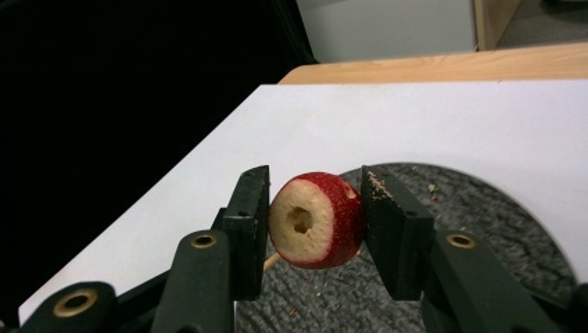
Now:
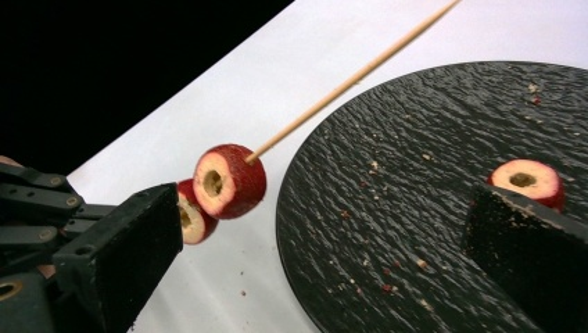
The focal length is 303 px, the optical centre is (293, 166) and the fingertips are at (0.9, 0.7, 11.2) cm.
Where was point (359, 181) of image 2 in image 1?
[305, 278]
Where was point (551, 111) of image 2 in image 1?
[444, 207]
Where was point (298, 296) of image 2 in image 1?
out of view
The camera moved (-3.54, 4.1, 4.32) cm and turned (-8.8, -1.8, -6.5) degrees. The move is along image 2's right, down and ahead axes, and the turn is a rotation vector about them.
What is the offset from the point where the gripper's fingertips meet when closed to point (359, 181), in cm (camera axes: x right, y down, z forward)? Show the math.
Same point in image 1: (305, 278)
Lens distortion: small
Corrected for the turn = (305, 278) rotated by (8.8, 1.8, 6.5) degrees = (304, 229)
Disparity in x = 304 - 359 = -55 px
Pixels from centre = 304 - 293 = 11 px
Depth = (focal length · move right - pixels from centre · move ahead) / disparity = (303 · (-3.54) - 11 · 4.32) / (-55) = (-1072.62 - 47.52) / (-55) = -1120.14 / (-55) = 20.4 cm
Right of the camera = (x - centre x) · depth / focal length = (359 - 293) · 20.4 / 303 = 4.4 cm
Down from the camera = (y - centre y) · depth / focal length = (181 - 166) · 20.4 / 303 = 1.0 cm
From the fingertips = (right, down, depth) - fingertips = (4.4, 1.0, 20.4) - (0.9, 0.7, 11.2) = (3.5, 0.3, 9.2) cm
Would the fingertips close on that exact spot? no
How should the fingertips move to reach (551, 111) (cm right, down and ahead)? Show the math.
Same point in image 1: (444, 207)
Lens distortion: small
Corrected for the turn = (444, 207) rotated by (8.8, 1.8, 6.5) degrees = (451, 178)
Disparity in x = 451 - 551 = -100 px
Pixels from centre = 451 - 293 = 158 px
Depth = (focal length · move right - pixels from centre · move ahead) / disparity = (303 · (-3.54) - 158 · 4.32) / (-100) = (-1072.62 - 682.56) / (-100) = -1755.18 / (-100) = 17.6 cm
Right of the camera ≈ 15.2 cm
Down from the camera ≈ -3.2 cm
From the fingertips = (right, down, depth) - fingertips = (15.2, -3.2, 17.6) - (0.9, 0.7, 11.2) = (14.3, -3.9, 6.4) cm
Would the fingertips close on that exact spot? no
